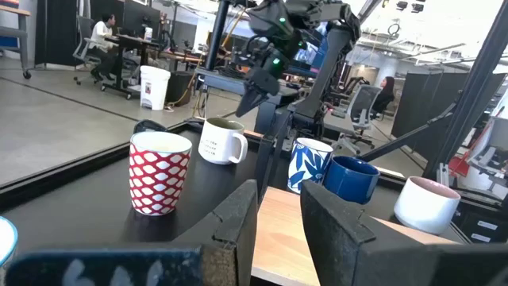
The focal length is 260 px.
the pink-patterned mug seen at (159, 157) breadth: 7.7 centimeters.
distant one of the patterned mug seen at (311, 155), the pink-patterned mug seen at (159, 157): The patterned mug.
